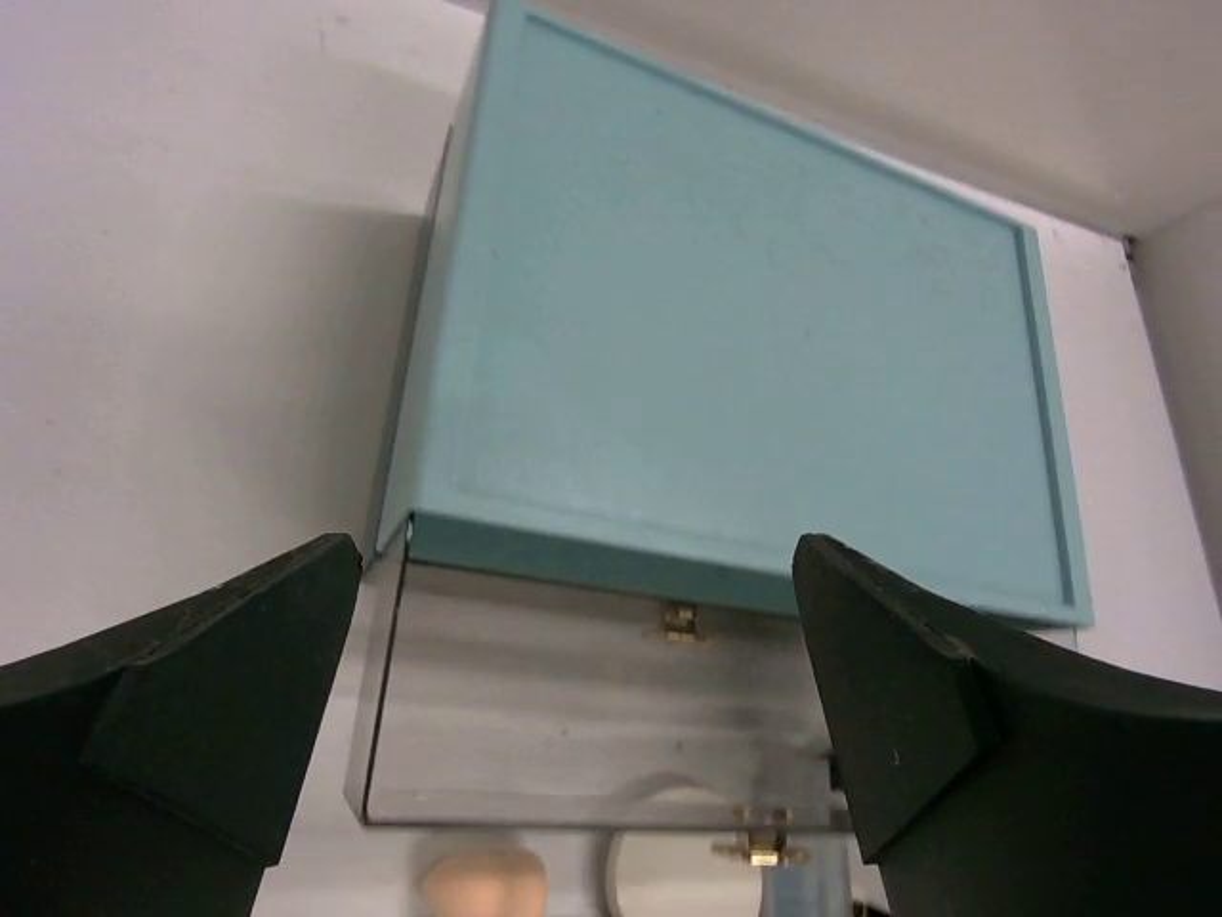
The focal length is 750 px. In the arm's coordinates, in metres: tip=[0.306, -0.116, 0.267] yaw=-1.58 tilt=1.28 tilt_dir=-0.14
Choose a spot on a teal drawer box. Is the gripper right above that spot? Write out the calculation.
Teal drawer box: pixel (711, 339)
Where the gripper would land: (396, 674)
Gap right in the image ≈ 0.094 m
Gap up in the image ≈ 0.125 m
Image right, in the arm's axes = (cos(yaw), sin(yaw)) = (cos(-1.58), sin(-1.58)) = (-0.009, -1.000)
Image up, in the arm's axes = (-sin(yaw), cos(yaw)) = (1.000, -0.009)
Move = gap right × image right + gap up × image up = 0.094 × (-0.009, -1.000) + 0.125 × (1.000, -0.009) = (0.124, -0.095) m
Goal = tip + move = (0.306, -0.116) + (0.124, -0.095) = (0.430, -0.211) m
Length of the move = √(0.124² + (-0.095)²) = 0.156 m
Lined up (within 0.02 m)? 0.156 ≥ 0.02, so no
